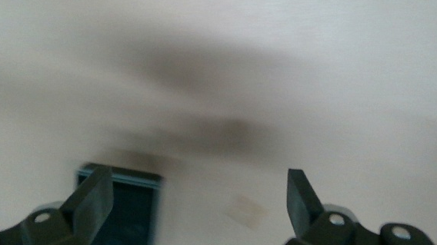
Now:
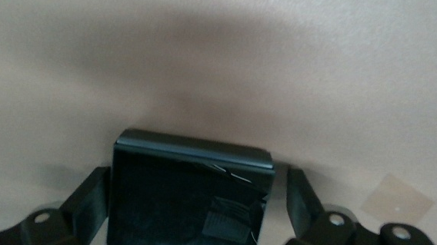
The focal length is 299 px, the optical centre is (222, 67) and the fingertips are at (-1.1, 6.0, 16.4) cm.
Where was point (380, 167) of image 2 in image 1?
[232, 189]
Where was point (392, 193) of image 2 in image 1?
[241, 204]
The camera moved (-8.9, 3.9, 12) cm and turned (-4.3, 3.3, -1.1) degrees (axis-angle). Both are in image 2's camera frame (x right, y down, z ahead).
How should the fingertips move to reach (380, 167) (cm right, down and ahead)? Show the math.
Same point in image 1: (232, 189)
Lens distortion: small
With the camera's turn undone = (232, 189) rotated by (4.3, -3.3, 1.1) degrees = (213, 164)
Shift in x = 213 - 380 = -167 px
Pixels from centre = 213 - 222 = -9 px
Depth = (focal length * move right - pixels from centre * move ahead) / shift = (299 * (-8.9) - (-9) * 12) / (-167) = (-2661.1 - (-108)) / (-167) = -2553.1 / (-167) = 15.3 cm
Right of the camera = (x - centre x) * depth / focal length = (380 - 222) * 15.3 / 299 = 8.1 cm
Down from the camera = (y - centre y) * depth / focal length = (167 - 67) * 15.3 / 299 = 5.1 cm
Offset = (right, down, depth) - fingertips = (8.1, 5.1, 15.3) - (-1.1, 6.0, 16.4) = (9.2, -0.9, -1.1) cm
Between the fingers? no
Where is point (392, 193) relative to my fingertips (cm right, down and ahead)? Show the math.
Same point in image 1: (241, 204)
Lens distortion: small
With the camera's turn undone = (241, 204) rotated by (4.3, -3.3, 1.1) degrees = (221, 178)
Shift in x = 221 - 392 = -171 px
Pixels from centre = 221 - 222 = -1 px
Depth = (focal length * move right - pixels from centre * move ahead) / shift = (299 * (-8.9) - (-1) * 12) / (-171) = (-2661.1 - (-12)) / (-171) = -2649.1 / (-171) = 15.5 cm
Right of the camera: about 9.0 cm
Down from the camera: about 6.7 cm
Offset = (right, down, depth) - fingertips = (9.0, 6.7, 15.5) - (-1.1, 6.0, 16.4) = (10.1, 0.7, -0.9) cm
Between the fingers? no
